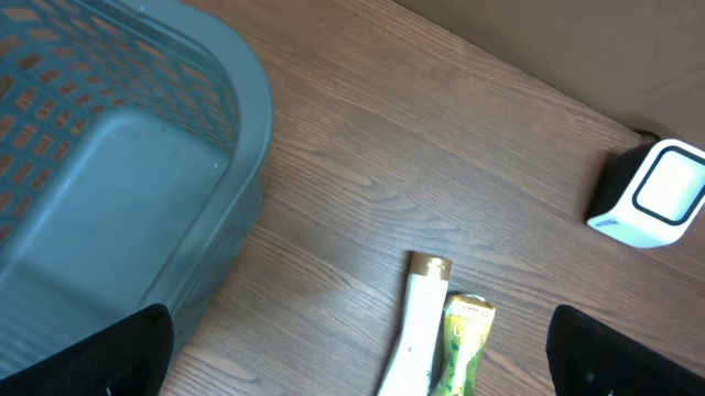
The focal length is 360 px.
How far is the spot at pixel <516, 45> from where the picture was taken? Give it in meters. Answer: Approx. 0.491 meters.
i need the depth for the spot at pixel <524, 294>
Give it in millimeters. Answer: Approx. 469 millimeters.
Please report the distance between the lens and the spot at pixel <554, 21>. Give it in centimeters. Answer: Approx. 43.0 centimeters.
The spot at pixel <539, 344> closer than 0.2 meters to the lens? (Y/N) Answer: Y.
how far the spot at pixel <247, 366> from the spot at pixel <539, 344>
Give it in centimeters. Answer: Approx. 41.7 centimeters.
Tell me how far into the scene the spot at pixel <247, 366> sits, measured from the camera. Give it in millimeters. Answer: Approx. 431 millimeters.
